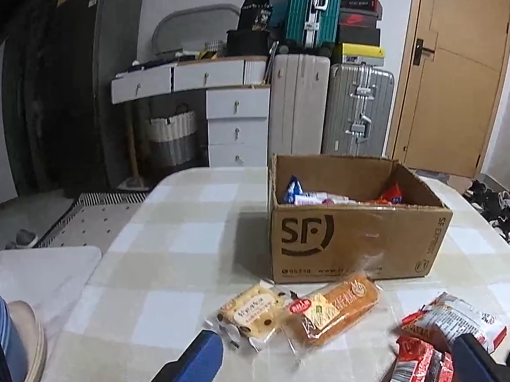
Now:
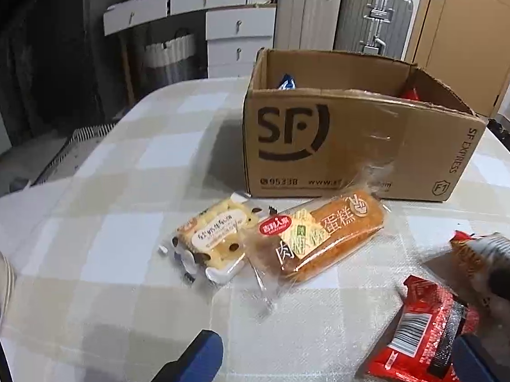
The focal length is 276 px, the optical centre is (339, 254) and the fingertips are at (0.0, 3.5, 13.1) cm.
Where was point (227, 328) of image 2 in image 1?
[266, 381]
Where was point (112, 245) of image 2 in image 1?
[160, 316]
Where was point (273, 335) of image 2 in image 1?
out of view
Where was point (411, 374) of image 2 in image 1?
out of view
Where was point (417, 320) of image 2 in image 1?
[408, 365]
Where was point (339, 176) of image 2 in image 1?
[341, 265]
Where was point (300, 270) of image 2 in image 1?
[320, 337]
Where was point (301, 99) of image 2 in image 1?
[313, 212]
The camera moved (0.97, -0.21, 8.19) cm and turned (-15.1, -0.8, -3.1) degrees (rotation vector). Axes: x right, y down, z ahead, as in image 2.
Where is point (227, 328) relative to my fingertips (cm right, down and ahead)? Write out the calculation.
In image 1: (266, 381)
Lens distortion: large, but it mostly cancels out here
With the camera's turn undone = (266, 381) rotated by (15.1, 0.8, 3.1) degrees = (271, 297)
Parallax in x = 271 − 227 = 44 px
Pixels from centre = 271 − 339 = -68 px
Depth = (focal length × move right − pixels from centre × move ahead) / parallax = (276 × 0.97 − (-68) × 8.19) / 44 = (267.72 − (-556.92)) / 44 = 824.64 / 44 = 18.7 cm
Right of the camera ≈ -8.4 cm
Down from the camera ≈ 5.5 cm
Offset = (right, down, depth) − fingertips = (-8.4, 5.5, 18.7) − (0.0, 3.5, 13.1) = (-8.4, 2.0, 5.6) cm
Would the fingertips close on that exact spot? no
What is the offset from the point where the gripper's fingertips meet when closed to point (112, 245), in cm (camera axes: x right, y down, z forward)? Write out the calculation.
In image 1: (160, 316)
Lens distortion: too large to triangulate
Estimated depth ≈ 20.2 cm
Right of the camera ≈ -22.4 cm
Down from the camera ≈ -0.9 cm
Offset = (right, down, depth) − fingertips = (-22.4, -0.9, 20.2) − (0.0, 3.5, 13.1) = (-22.4, -4.4, 7.1) cm
Would the fingertips close on that exact spot? no
